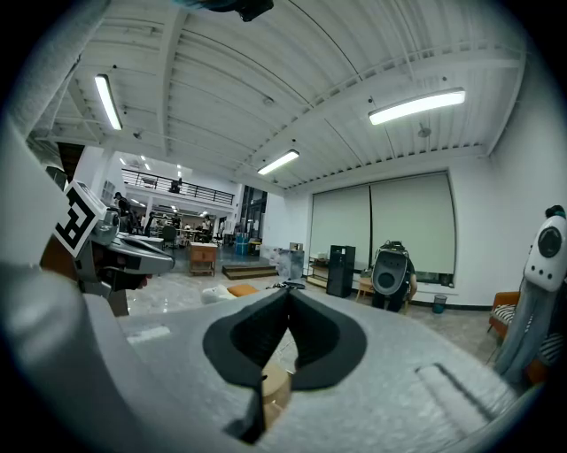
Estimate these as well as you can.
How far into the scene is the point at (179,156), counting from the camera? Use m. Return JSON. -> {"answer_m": 2.820}
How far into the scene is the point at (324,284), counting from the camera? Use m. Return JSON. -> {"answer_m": 3.028}
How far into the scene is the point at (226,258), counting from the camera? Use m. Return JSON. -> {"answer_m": 4.330}
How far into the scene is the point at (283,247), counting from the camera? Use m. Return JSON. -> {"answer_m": 4.891}
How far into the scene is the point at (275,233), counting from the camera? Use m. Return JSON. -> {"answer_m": 5.309}
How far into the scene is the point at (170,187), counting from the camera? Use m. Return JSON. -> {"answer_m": 6.956}
